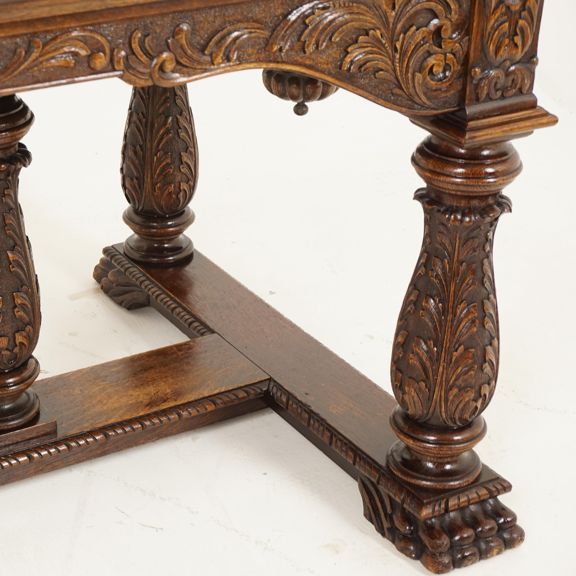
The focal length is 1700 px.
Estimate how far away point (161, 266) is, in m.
2.628
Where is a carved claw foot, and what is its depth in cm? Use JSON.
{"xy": [443, 530], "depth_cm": 208.0}
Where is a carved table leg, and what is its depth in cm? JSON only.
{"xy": [449, 359], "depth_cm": 201.5}
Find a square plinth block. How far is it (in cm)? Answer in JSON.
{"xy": [0, 437], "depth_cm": 217.1}
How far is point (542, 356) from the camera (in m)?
2.510
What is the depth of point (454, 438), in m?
2.057
